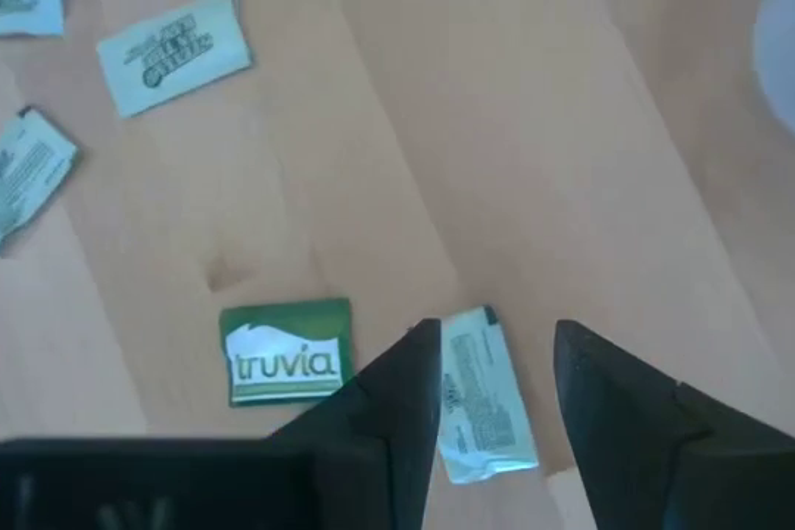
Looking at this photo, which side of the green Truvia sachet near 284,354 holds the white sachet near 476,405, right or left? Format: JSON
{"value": "right"}
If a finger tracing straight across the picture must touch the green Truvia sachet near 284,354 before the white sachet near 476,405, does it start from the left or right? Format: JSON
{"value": "left"}
